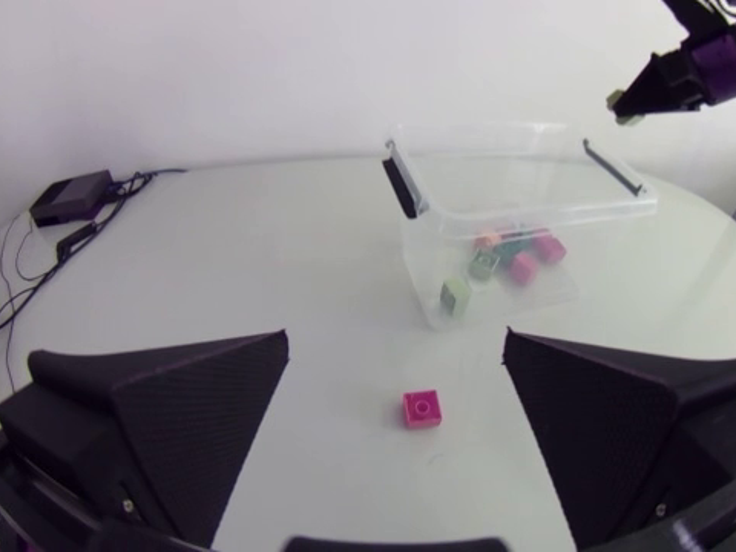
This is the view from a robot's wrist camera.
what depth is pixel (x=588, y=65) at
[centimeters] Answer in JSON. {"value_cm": 51.4}
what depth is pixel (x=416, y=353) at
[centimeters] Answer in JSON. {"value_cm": 37.0}
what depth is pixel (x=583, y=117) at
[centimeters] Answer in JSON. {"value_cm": 60.6}
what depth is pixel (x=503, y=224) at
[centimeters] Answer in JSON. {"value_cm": 24.8}
